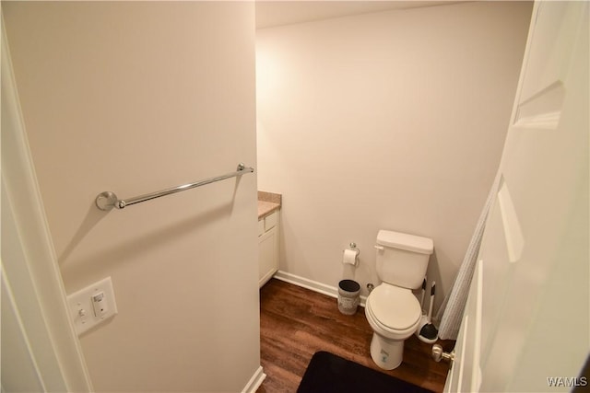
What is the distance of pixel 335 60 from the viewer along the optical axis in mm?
1979

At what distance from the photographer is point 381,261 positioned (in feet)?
6.61

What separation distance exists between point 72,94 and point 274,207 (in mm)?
1858

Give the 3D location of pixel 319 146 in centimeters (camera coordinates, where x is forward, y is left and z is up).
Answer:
(220, -21, 43)

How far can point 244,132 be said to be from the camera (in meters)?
1.18

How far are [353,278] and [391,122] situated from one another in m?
1.40

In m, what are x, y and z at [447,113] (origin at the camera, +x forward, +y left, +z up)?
(1.74, -1.04, 0.57)

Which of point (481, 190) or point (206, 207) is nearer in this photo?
point (206, 207)

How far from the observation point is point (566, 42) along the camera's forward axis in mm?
329

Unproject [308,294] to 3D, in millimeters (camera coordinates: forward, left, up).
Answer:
(2510, -132, -973)

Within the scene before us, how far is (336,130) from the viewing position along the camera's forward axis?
2.10 m

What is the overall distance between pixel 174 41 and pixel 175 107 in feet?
0.65

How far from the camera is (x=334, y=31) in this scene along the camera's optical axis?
1.93m

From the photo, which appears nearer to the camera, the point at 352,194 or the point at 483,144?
the point at 483,144

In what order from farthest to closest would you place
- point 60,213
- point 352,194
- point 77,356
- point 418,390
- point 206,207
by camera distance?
point 352,194 → point 418,390 → point 206,207 → point 60,213 → point 77,356

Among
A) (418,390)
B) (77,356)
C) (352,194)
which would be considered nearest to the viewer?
(77,356)

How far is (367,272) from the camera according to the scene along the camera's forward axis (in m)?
2.29

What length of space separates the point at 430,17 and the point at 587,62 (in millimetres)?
1868

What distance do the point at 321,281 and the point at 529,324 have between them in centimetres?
237

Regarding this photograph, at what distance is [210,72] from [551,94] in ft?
3.12

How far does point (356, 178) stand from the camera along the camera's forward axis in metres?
2.12

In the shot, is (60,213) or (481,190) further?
(481,190)

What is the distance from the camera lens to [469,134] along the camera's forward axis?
171 centimetres
